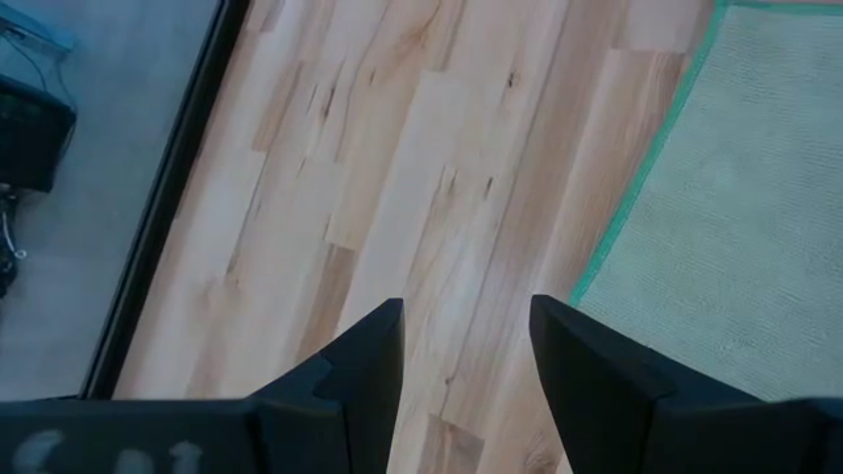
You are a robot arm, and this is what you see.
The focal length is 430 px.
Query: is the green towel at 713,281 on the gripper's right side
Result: Yes
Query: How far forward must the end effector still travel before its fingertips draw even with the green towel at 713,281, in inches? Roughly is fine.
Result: 4 in
